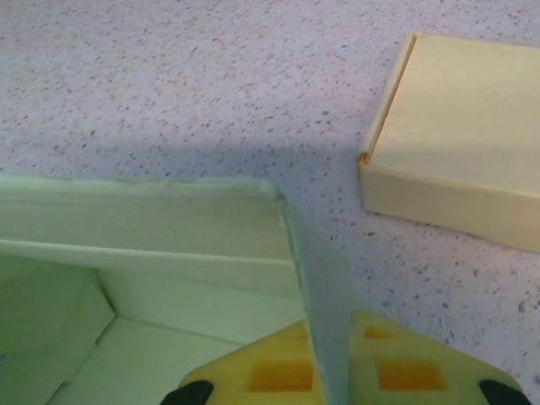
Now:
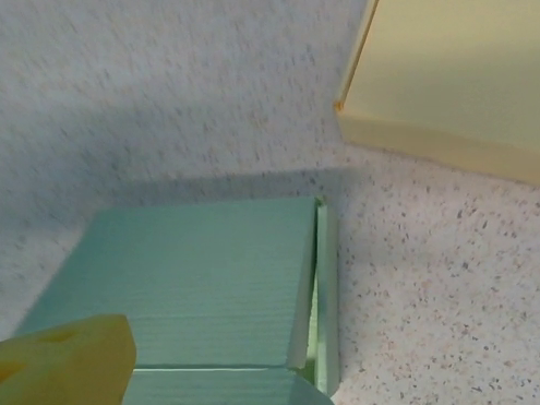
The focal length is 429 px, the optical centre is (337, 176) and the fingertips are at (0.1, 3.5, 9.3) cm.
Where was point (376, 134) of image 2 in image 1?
[410, 198]
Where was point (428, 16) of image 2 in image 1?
[468, 69]
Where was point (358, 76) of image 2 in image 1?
[388, 127]
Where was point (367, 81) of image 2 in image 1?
[399, 134]
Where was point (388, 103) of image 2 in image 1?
[428, 155]
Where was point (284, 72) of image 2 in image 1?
[295, 136]
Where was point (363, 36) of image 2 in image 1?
[393, 88]
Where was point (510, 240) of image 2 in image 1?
out of view
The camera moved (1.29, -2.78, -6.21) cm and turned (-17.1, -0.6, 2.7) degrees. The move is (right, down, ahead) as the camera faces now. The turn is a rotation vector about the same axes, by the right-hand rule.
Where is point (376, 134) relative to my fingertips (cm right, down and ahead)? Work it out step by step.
Match in image 1: (410, 198)
Lens distortion: small
With the camera's turn undone = (410, 198) rotated by (17.1, 0.6, -2.7) degrees = (415, 64)
Disparity in y = 64 - 134 = -70 px
Pixels from centre = 64 - 176 = -112 px
Depth = (focal length * move down - pixels from centre * move ahead) / disparity = (429 * (-2.78) - (-112) * (-6.21)) / (-70) = (-1192.62 - 695.52) / (-70) = -1888.14 / (-70) = 27.0 cm
Right of the camera = (x - centre x) * depth / focal length = (376 - 337) * 27.0 / 429 = 2.5 cm
Down from the camera = (y - centre y) * depth / focal length = (134 - 176) * 27.0 / 429 = -2.6 cm
From the fingertips = (right, down, depth) - fingertips = (2.5, -2.6, 27.0) - (0.1, 3.5, 9.3) = (2.4, -6.1, 17.7) cm
Between the fingers? no
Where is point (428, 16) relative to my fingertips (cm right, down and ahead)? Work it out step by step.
Match in image 1: (468, 69)
Lens distortion: small
With the camera's turn undone = (468, 69) rotated by (17.1, 0.6, -2.7) degrees = (482, -91)
Disparity in y = -91 - 16 = -107 px
Pixels from centre = -91 - 176 = -267 px
Depth = (focal length * move down - pixels from centre * move ahead) / disparity = (429 * (-2.78) - (-267) * (-6.21)) / (-107) = (-1192.62 - 1658.07) / (-107) = -2850.69 / (-107) = 26.6 cm
Right of the camera = (x - centre x) * depth / focal length = (428 - 337) * 26.6 / 429 = 5.6 cm
Down from the camera = (y - centre y) * depth / focal length = (16 - 176) * 26.6 / 429 = -9.9 cm
From the fingertips = (right, down, depth) - fingertips = (5.6, -9.9, 26.6) - (0.1, 3.5, 9.3) = (5.5, -13.4, 17.3) cm
Between the fingers? no
